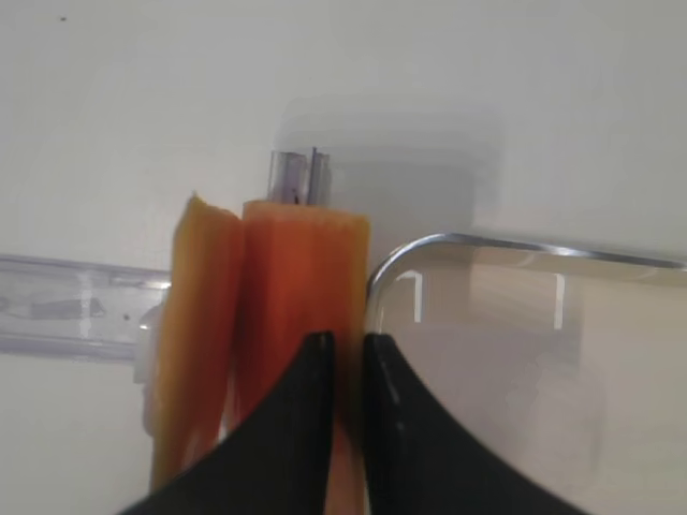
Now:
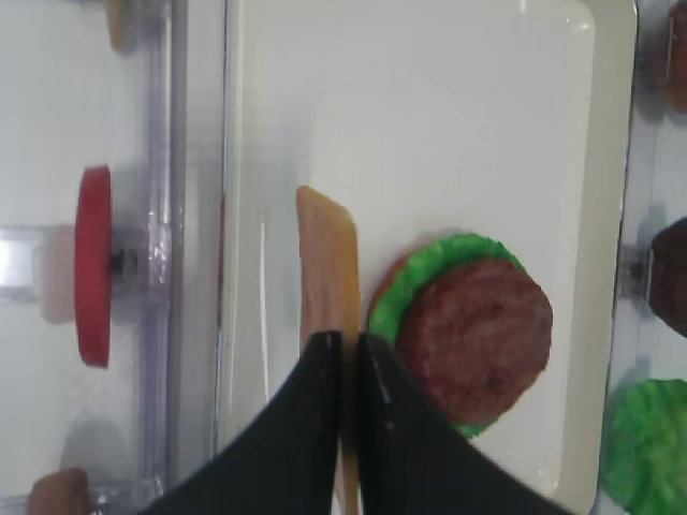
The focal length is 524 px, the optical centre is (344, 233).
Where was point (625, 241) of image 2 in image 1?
out of view
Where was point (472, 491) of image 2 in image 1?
on the gripper
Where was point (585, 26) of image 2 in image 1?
out of view
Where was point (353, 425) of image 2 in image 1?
on the gripper
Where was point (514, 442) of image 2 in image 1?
out of view
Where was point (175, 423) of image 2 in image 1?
out of view
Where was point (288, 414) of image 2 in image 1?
on the gripper
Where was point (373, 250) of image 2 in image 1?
out of view
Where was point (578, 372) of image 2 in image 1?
out of view
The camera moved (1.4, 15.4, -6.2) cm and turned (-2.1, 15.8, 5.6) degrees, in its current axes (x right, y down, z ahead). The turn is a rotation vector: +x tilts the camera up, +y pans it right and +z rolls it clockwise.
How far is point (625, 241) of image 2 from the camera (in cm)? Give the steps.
Same point in image 1: out of view, so can't triangulate
Estimated depth: about 36.6 cm
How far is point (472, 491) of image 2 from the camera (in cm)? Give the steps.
Same point in image 1: it moves with the camera, so can't triangulate
Estimated depth: about 6.2 cm
